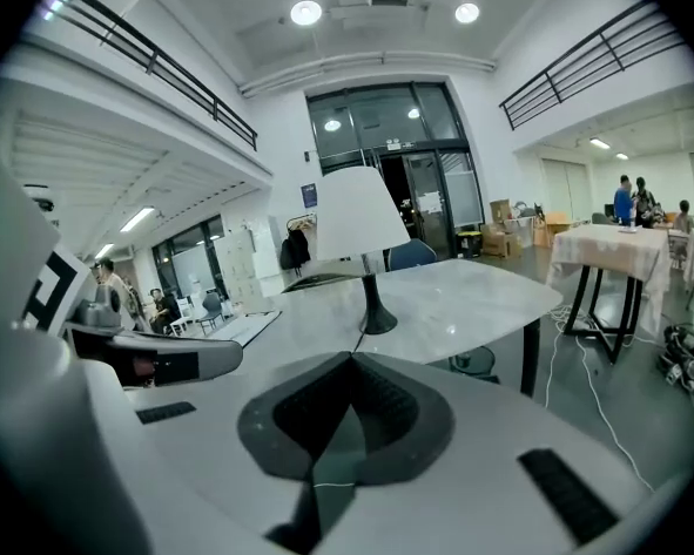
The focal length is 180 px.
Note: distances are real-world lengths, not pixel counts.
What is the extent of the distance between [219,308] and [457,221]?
5513 mm

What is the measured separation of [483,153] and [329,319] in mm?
4665

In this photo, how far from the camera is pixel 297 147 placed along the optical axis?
3128mm

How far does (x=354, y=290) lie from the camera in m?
0.774

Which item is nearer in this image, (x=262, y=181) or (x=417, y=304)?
(x=417, y=304)

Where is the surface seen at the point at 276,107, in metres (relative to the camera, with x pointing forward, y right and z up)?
(2.899, -1.649, 3.875)

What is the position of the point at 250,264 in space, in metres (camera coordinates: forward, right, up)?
(3.271, -1.909, 0.240)

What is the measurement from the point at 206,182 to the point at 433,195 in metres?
4.661

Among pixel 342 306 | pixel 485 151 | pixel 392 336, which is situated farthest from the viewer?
pixel 485 151

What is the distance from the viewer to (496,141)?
2607mm

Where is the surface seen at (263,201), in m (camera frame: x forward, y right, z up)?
(3.396, -1.791, 1.613)

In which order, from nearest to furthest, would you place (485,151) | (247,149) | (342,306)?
(342,306) < (247,149) < (485,151)

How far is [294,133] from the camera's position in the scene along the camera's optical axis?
305.5 centimetres

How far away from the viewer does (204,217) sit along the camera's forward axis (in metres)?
3.552

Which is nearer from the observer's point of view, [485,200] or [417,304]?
[417,304]

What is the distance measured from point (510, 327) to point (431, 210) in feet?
12.653

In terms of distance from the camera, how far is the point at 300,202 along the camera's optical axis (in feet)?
11.033

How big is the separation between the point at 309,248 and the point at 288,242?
466 mm

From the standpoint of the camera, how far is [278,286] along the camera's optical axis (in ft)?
10.810

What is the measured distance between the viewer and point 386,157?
3.268 meters

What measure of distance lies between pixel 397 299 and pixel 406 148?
13.272ft

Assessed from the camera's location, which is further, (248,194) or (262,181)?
(248,194)

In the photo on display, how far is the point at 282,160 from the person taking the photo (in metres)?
3.205
